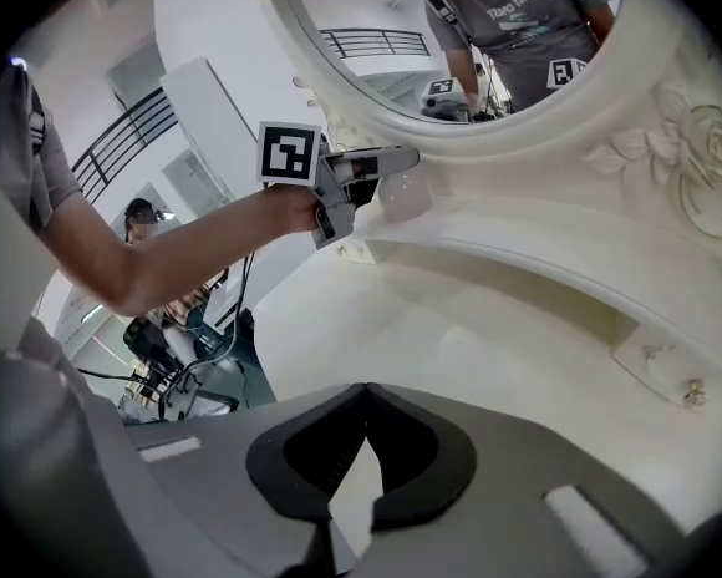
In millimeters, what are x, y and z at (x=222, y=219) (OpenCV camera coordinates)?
(-166, -81, 190)

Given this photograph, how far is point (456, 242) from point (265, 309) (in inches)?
19.72

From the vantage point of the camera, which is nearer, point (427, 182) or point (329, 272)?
point (427, 182)

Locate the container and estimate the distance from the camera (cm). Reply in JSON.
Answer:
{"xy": [403, 198], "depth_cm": 26.3}

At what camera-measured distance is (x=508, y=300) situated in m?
0.194

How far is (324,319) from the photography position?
348 mm

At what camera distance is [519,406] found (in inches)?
4.80

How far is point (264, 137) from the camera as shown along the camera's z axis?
0.148 m

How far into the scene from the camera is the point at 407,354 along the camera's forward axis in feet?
0.730

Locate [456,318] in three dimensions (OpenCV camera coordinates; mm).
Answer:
(120, 37, 221)

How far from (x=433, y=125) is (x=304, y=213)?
0.218 metres

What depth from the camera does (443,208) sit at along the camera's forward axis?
247 mm

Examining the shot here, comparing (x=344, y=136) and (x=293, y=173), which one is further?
(x=344, y=136)

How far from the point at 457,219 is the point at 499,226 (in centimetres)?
5.6

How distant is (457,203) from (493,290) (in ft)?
0.435

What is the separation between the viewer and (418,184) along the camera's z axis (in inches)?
10.21

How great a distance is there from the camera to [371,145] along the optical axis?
0.293 meters

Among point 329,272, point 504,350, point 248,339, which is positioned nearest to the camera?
point 504,350
